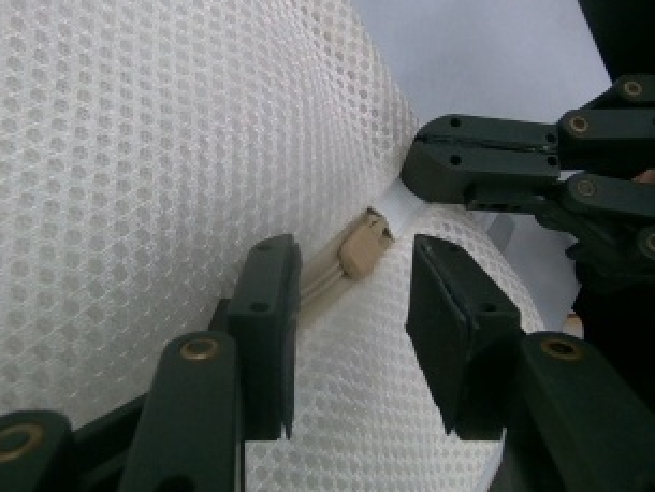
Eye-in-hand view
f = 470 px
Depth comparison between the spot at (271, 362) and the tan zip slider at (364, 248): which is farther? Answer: tan zip slider at (364, 248)
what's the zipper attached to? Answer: white mesh fabric
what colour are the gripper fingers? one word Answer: black
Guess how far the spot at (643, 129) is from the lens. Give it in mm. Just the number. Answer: 133
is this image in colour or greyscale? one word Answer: colour
